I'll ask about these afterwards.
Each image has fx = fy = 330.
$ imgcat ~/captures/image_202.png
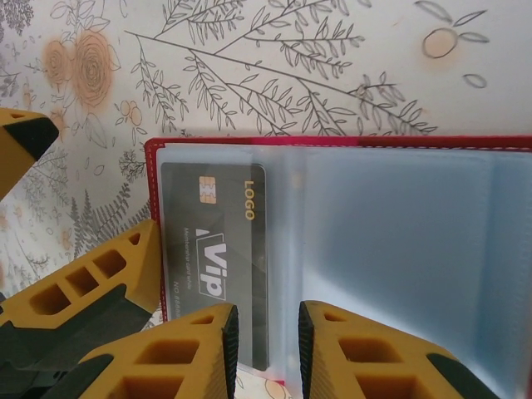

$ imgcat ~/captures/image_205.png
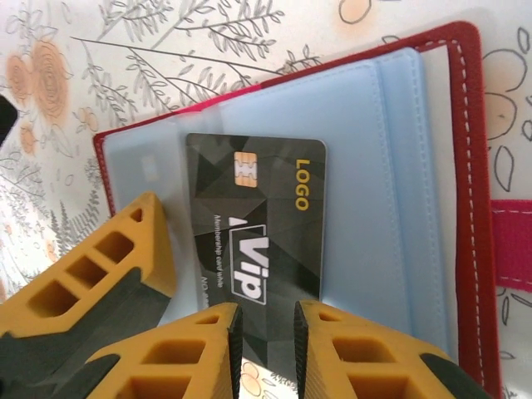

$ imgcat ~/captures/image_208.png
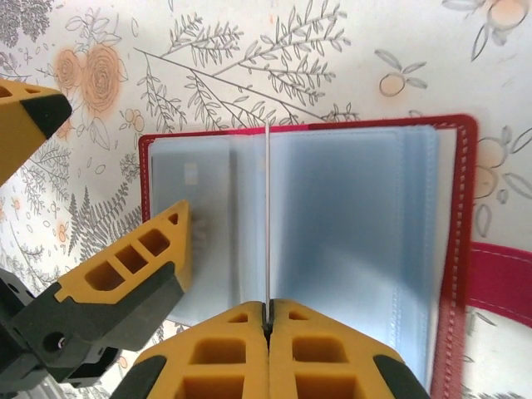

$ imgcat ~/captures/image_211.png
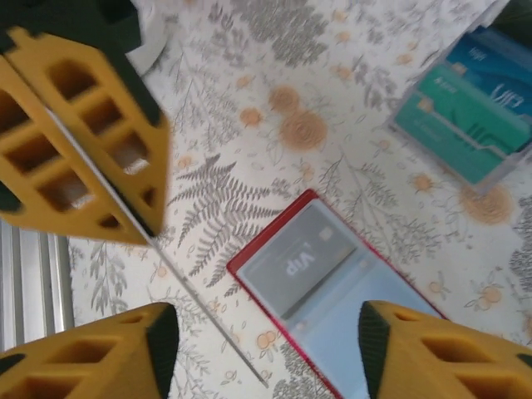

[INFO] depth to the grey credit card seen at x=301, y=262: 27.7 centimetres
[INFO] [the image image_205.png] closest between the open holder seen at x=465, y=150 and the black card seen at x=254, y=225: the open holder
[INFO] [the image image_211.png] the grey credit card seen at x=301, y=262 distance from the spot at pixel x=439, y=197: 13.4 centimetres
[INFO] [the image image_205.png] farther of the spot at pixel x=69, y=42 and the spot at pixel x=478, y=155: the spot at pixel x=69, y=42
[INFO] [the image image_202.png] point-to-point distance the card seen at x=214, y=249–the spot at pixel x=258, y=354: 4.8 centimetres
